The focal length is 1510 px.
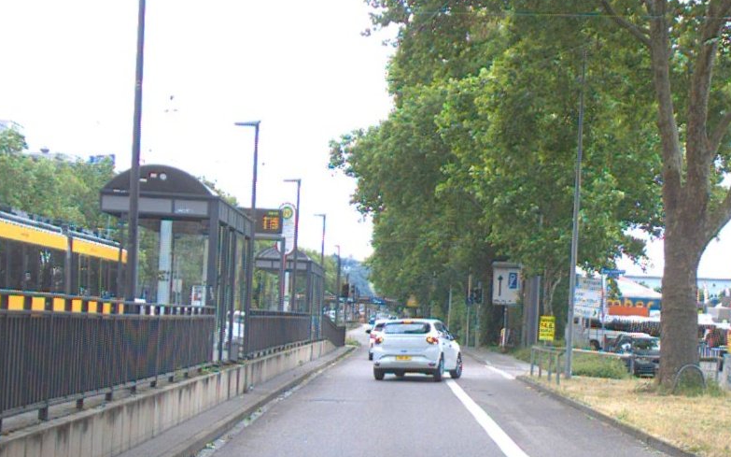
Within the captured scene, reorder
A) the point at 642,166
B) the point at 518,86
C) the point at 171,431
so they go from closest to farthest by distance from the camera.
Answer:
the point at 171,431 < the point at 518,86 < the point at 642,166

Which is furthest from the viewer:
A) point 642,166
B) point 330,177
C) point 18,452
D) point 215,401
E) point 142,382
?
point 330,177

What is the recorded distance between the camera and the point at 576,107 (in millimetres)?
41529

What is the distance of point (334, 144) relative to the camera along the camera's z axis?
253 feet

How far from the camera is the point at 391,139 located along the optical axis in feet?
237

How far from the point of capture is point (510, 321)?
75.8m

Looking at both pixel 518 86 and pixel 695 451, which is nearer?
pixel 695 451

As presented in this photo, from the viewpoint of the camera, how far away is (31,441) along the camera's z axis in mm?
10849

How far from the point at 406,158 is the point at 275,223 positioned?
35.3 meters

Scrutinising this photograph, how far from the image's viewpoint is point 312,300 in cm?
4880

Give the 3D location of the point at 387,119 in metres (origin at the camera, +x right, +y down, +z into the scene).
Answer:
(1.13, -5.14, 74.67)

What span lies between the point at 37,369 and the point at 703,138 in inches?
953

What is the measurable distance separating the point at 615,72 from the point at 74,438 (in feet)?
103

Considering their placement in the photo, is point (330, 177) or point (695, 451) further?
point (330, 177)

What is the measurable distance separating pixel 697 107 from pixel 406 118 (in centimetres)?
3937

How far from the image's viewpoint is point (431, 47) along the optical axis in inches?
1297

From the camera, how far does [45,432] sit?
11.3 metres

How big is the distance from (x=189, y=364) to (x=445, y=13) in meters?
14.8

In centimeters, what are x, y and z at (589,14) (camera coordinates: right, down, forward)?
(522, -474, 3516)

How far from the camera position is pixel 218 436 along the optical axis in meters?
18.9

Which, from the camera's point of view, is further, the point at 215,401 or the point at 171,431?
the point at 215,401

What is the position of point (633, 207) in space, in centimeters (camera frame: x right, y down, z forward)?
(1056, -81, 5909)

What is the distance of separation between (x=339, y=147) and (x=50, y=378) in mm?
65134
